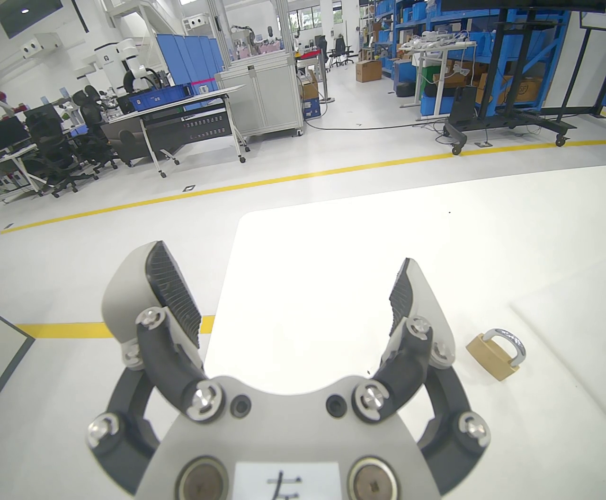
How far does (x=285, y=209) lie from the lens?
19.78 inches

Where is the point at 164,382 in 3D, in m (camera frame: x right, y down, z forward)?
(-0.039, 0.039, 0.065)

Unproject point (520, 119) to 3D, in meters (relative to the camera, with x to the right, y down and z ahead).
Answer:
(2.080, -1.205, 1.895)

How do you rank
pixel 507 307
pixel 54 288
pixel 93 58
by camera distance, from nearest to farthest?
pixel 507 307 → pixel 54 288 → pixel 93 58

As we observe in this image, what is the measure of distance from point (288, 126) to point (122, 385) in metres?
3.313

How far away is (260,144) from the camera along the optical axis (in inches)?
113.67

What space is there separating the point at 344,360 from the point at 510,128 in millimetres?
3111

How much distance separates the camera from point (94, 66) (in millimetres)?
2642

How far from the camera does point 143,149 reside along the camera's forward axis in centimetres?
292.3

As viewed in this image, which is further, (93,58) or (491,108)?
(93,58)

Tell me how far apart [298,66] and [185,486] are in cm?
406.2

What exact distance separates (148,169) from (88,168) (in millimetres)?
1376

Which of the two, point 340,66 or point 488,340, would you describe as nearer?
point 488,340

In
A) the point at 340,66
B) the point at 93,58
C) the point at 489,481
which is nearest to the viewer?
the point at 489,481

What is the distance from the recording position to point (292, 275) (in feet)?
1.218

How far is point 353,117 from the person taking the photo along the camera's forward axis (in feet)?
10.034

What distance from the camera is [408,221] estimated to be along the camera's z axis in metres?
0.411

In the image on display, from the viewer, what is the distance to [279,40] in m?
2.530

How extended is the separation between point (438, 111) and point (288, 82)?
1758 mm

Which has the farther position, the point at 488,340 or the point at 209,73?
the point at 209,73

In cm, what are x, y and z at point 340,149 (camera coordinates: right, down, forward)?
(48.2, -106.0, 236.6)

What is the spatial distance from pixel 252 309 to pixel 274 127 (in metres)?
3.111

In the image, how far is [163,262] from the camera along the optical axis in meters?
0.103
